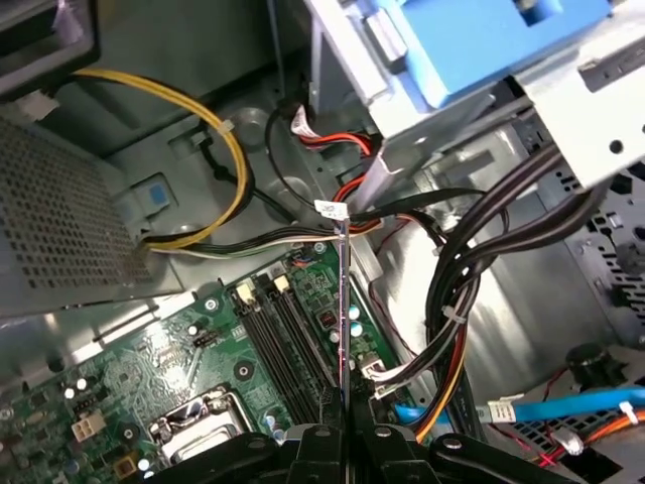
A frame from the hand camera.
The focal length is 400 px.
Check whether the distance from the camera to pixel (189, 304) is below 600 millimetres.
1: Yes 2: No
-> 1: Yes
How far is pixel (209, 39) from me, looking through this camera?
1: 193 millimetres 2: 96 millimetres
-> 1: 193 millimetres
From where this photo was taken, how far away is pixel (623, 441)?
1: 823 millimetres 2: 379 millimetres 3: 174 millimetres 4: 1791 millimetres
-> 3: 174 millimetres
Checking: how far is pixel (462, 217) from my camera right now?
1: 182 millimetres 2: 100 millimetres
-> 1: 182 millimetres
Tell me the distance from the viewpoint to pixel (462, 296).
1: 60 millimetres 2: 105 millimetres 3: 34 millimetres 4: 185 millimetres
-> 4: 185 millimetres
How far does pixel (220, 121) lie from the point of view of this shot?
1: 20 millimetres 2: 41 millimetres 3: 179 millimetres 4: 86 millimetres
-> 3: 179 millimetres
